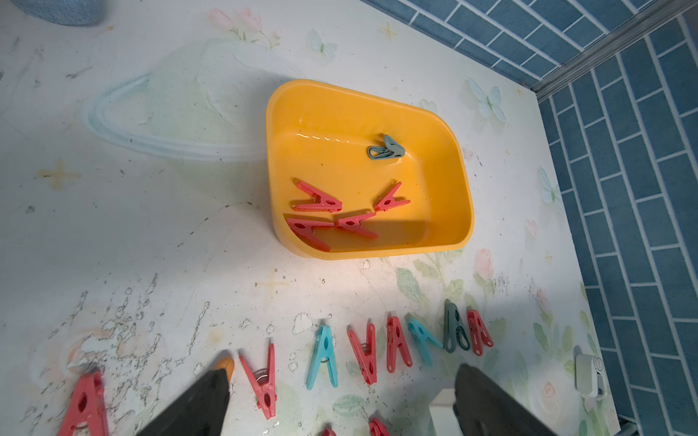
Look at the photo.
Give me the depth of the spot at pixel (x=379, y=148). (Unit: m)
0.337 m, roughly.
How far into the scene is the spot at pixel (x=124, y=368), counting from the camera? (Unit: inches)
7.3 in, roughly.
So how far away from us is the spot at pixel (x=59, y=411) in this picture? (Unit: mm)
Looks like 166 mm.
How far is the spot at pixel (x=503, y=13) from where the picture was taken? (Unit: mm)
That's 469 mm.
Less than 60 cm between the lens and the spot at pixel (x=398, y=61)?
Yes.
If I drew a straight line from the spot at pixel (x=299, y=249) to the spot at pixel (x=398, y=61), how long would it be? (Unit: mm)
Around 371 mm, point to point.
